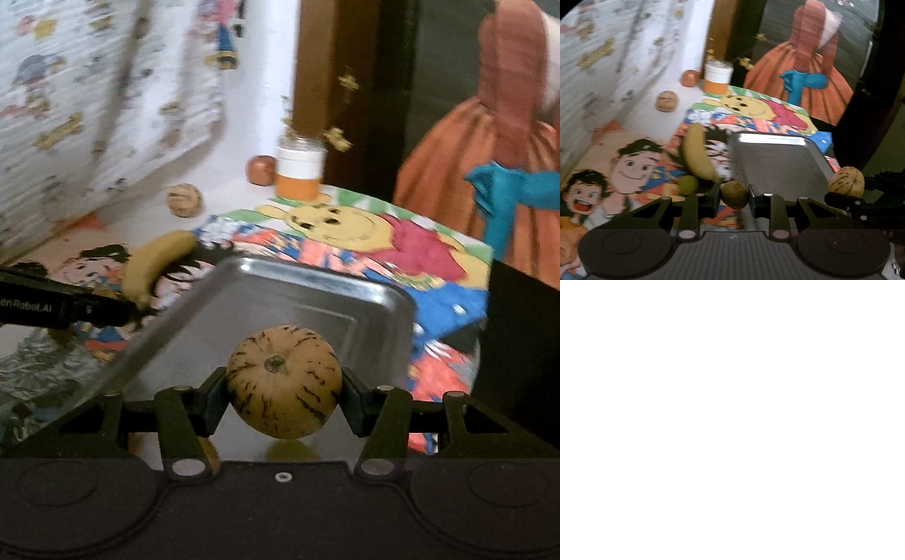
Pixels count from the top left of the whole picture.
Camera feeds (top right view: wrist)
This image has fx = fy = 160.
### What's the 3D distance the point at [855, 171] to the small brown round fruit seen at [734, 195]?
About 6.4 inches, straight-line.

### From the camera's point of view, which is nearer: the small brown round fruit seen at [734, 195] or the steel tray seen at [776, 155]?
I'd say the small brown round fruit.

### Distance from the banana seen at [698, 151] to the steel tray seen at [776, 155]?
Straight line: 6.1 inches.

### the reddish-orange fruit seen at [690, 78] further from lens than the small green fruit seen at [687, 185]
Yes.

### Let me know how far beyond the point at [855, 171] the point at [789, 128] sits along the viewing direction.
It's 8.2 inches farther away.

